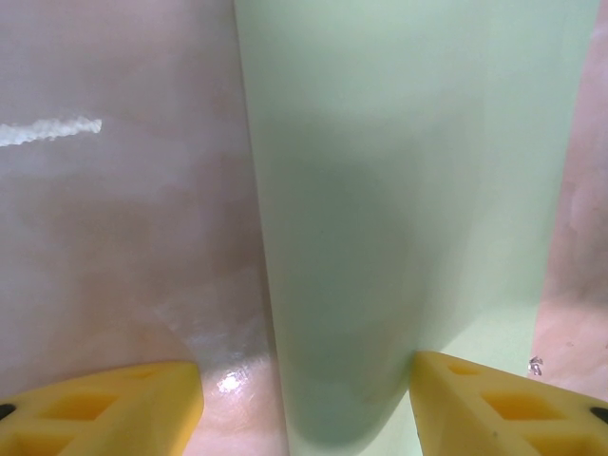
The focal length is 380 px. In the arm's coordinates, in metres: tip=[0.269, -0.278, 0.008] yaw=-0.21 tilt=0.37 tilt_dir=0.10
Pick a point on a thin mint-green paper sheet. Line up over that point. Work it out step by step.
Thin mint-green paper sheet: pixel (410, 119)
Going straight down, the gripper lands at: (301, 367)
Offset right in the picture ≈ 0.023 m
Offset up in the picture ≈ 0.060 m
Picture right, in the arm's axes = (cos(yaw), sin(yaw)) = (cos(-0.21), sin(-0.21)) = (0.978, -0.208)
Picture up, in the arm's axes = (-sin(yaw), cos(yaw)) = (0.208, 0.978)
Move = offset right * picture right + offset up * picture up = 0.023 * (0.978, -0.208) + 0.060 * (0.208, 0.978) = (0.035, 0.054) m
New position = tip + move = (0.269, -0.278) + (0.035, 0.054) = (0.304, -0.224) m
Length of the move = sqrt(0.035^2 + 0.054^2) = 0.064 m
Already lined up (within 0.02 m)? 0.064 >= 0.02, so no
